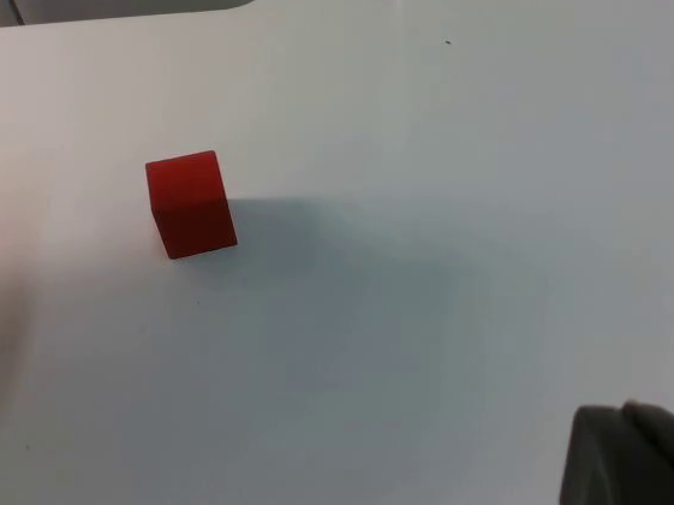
How much greater is the camera distance to the spot at (570, 95) than to the spot at (537, 334), in centimeters? No need to be exact. Don't use digits.
Seventeen centimetres.

which is deeper the spot at (57, 473) or the spot at (502, 289)
The spot at (502, 289).

The spot at (421, 331) or the spot at (537, 198), which one's closer?
The spot at (421, 331).

Tell me the distance between the camera and the spot at (201, 141). Report lengths in centimeters. No need to be exact. Don't use digits.
Sixty centimetres.

